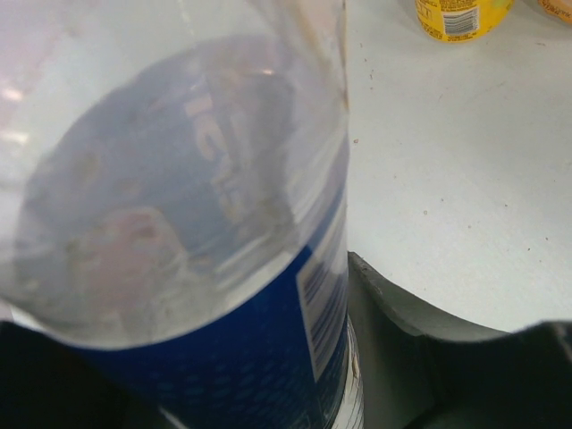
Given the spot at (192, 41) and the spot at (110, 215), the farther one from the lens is the spot at (192, 41).
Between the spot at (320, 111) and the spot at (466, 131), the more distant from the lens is the spot at (320, 111).
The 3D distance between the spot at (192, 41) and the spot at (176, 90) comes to 1.8 inches.
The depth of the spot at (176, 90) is 10.9 inches.
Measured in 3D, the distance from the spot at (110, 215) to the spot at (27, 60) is 4.8 inches.
